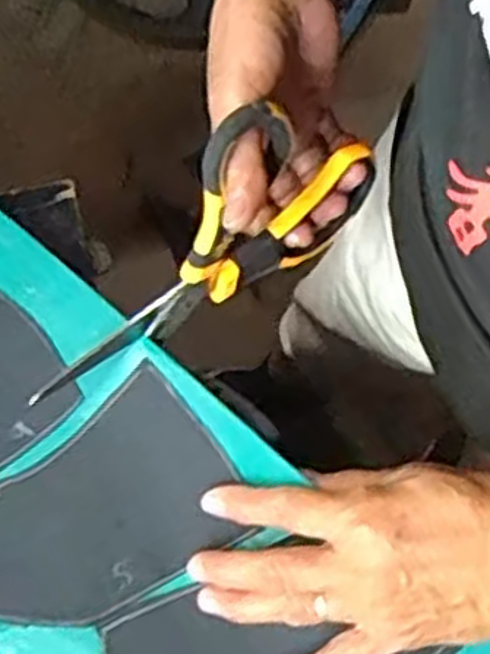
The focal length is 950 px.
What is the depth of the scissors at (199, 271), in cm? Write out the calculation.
Opposite edges: (249, 103), (43, 400)
Actual size parallel to the image plane ≈ 16.8 cm
Size in pixels = sqrt((249 - 43)^2 + (400 - 103)^2) = 361 px
Depth = focal length * actual size / size in pixels = 950 * 16.8 / 361 = 44.2 cm
